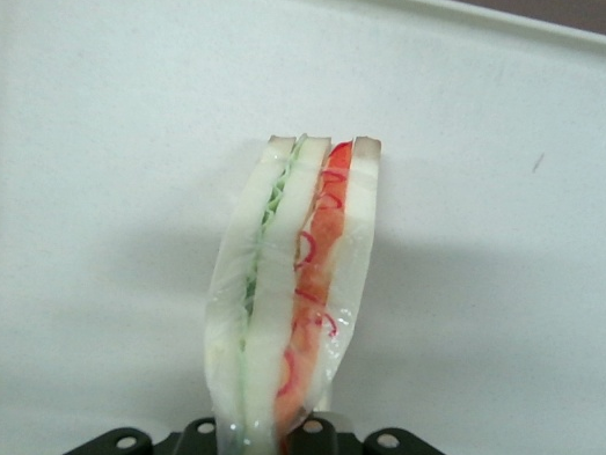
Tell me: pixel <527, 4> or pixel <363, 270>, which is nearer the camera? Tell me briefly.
Pixel <363, 270> is closer to the camera.
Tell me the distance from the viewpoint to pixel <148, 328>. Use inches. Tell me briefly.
About 8.4 inches.
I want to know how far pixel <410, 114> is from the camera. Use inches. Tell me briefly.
Estimated at 8.1 inches.
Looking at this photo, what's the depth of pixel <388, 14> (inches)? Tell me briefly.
7.9 inches.
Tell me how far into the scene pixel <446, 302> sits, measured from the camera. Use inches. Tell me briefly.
It's about 8.6 inches away.
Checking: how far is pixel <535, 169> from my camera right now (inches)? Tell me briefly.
Around 8.3 inches.
